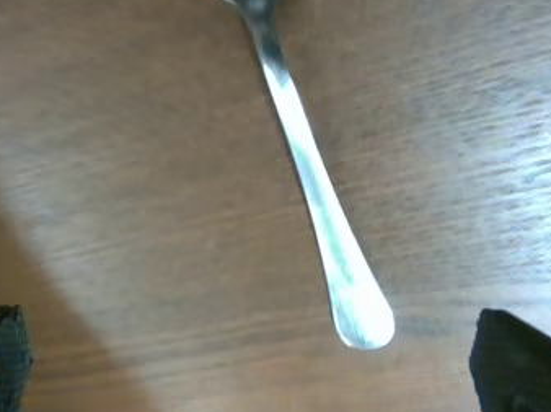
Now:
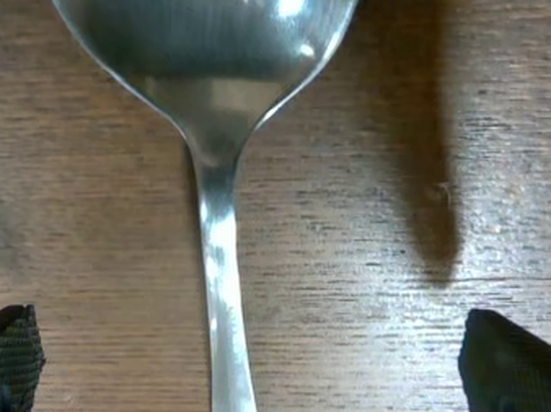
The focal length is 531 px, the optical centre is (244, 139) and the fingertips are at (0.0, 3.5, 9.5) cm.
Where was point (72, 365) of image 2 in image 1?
[205, 216]
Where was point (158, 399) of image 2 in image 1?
[275, 232]
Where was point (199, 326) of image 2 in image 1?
[287, 160]
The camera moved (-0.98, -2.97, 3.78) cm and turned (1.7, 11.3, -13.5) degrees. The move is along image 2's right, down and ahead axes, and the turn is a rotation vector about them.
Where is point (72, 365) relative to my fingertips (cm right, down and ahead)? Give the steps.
In image 1: (205, 216)
Lens distortion: small
Corrected for the turn = (205, 216) rotated by (-1.7, -11.3, 13.5) degrees = (77, 211)
Parallax in y = 211 - 365 = -154 px
Pixels from centre = 211 - 139 = 72 px
Depth = (focal length * move down - pixels from centre * move ahead) / parallax = (531 * (-2.97) - 72 * 3.78) / (-154) = (-1577.07 - 272.16) / (-154) = -1849.23 / (-154) = 12.0 cm
Right of the camera = (x - centre x) * depth / focal length = (72 - 244) * 12.0 / 531 = -3.9 cm
Down from the camera = (y - centre y) * depth / focal length = (365 - 139) * 12.0 / 531 = 5.1 cm
Offset = (right, down, depth) - fingertips = (-3.9, 5.1, 12.0) - (0.0, 3.5, 9.5) = (-3.9, 1.6, 2.5) cm
Between the fingers? no
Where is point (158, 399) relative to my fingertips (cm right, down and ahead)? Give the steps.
In image 1: (275, 232)
Lens distortion: small
Corrected for the turn = (275, 232) rotated by (-1.7, -11.3, 13.5) degrees = (146, 242)
Parallax in y = 242 - 399 = -157 px
Pixels from centre = 242 - 139 = 103 px
Depth = (focal length * move down - pixels from centre * move ahead) / parallax = (531 * (-2.97) - 103 * 3.78) / (-157) = (-1577.07 - 389.34) / (-157) = -1966.41 / (-157) = 12.5 cm
Right of the camera = (x - centre x) * depth / focal length = (158 - 244) * 12.5 / 531 = -2.0 cm
Down from the camera = (y - centre y) * depth / focal length = (399 - 139) * 12.5 / 531 = 6.1 cm
Offset = (right, down, depth) - fingertips = (-2.0, 6.1, 12.5) - (0.0, 3.5, 9.5) = (-2.0, 2.6, 3.0) cm
Between the fingers? no
